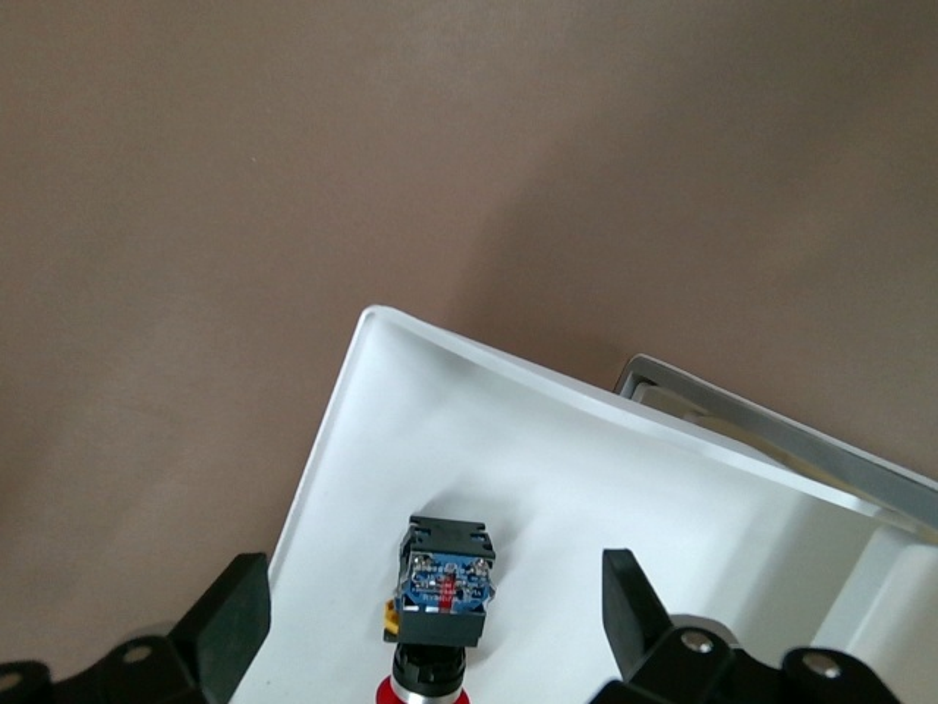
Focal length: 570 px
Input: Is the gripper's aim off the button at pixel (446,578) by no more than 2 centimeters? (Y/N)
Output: N
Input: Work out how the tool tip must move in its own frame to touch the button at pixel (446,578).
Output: 0.1 centimeters right, 3.2 centimeters down, 4.9 centimeters forward
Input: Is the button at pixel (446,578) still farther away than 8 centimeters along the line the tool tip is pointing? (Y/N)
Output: N
